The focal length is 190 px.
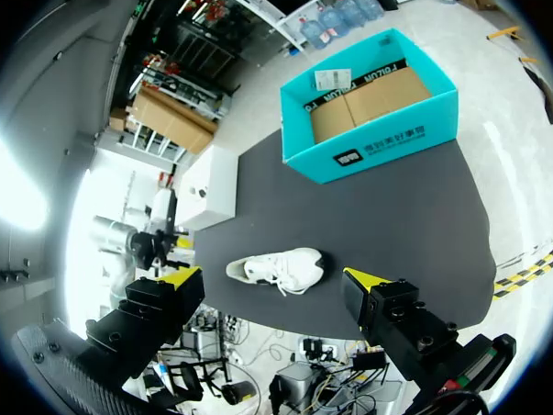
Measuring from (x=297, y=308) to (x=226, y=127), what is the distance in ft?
10.44

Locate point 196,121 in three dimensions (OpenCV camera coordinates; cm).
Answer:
(-148.9, -159.7, 316.0)

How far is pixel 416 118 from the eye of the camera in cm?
25.7

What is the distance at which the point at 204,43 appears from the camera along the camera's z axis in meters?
3.40

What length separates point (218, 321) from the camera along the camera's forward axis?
5.961 feet

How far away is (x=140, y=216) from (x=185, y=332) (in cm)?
293.4

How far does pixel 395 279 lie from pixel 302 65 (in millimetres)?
2592

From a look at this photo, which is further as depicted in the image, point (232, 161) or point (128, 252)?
point (232, 161)

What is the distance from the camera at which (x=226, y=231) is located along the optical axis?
0.81 meters

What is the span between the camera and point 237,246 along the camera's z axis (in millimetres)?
733

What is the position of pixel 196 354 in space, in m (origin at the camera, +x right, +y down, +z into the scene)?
(-0.876, 1.654, 1.571)

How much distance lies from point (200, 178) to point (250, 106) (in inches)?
90.07

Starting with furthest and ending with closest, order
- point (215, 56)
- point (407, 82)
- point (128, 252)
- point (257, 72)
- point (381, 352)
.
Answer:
1. point (215, 56)
2. point (257, 72)
3. point (381, 352)
4. point (128, 252)
5. point (407, 82)

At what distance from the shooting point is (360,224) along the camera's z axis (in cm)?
42.5

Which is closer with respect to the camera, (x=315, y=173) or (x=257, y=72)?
(x=315, y=173)

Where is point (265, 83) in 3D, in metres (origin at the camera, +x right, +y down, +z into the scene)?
(-0.161, -1.896, 2.532)

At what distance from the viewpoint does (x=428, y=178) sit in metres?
0.33

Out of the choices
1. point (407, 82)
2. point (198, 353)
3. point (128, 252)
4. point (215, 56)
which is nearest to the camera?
point (407, 82)

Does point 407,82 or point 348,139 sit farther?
point 407,82

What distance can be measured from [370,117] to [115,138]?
5.77 meters

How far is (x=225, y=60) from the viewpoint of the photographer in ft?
13.20

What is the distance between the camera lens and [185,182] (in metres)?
0.98

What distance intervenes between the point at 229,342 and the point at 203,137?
11.005 feet
